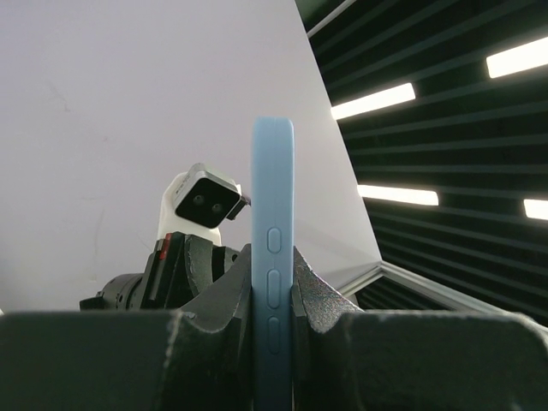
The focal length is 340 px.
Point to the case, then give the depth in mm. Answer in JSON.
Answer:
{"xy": [272, 171], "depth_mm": 92}

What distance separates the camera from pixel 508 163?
6.408ft

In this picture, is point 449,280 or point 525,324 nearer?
point 525,324

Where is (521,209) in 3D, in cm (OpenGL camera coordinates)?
(149.4, 1.2, -202.2)

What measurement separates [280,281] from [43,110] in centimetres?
83.8

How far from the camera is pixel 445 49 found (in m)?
1.91

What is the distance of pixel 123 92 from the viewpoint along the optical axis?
0.77 m

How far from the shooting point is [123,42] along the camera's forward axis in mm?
753

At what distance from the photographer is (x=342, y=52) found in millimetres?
2592

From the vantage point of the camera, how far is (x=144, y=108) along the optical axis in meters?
0.78

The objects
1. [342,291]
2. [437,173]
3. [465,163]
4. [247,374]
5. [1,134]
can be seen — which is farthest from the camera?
[437,173]

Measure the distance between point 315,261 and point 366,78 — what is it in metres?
2.04

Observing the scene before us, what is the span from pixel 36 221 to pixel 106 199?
151mm

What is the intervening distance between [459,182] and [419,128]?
0.48 metres

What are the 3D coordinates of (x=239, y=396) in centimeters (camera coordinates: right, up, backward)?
(-0.8, -4.1, -7.3)

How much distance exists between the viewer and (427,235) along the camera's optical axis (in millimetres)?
2860

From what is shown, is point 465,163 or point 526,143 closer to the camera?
point 526,143

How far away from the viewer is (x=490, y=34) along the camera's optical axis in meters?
1.68
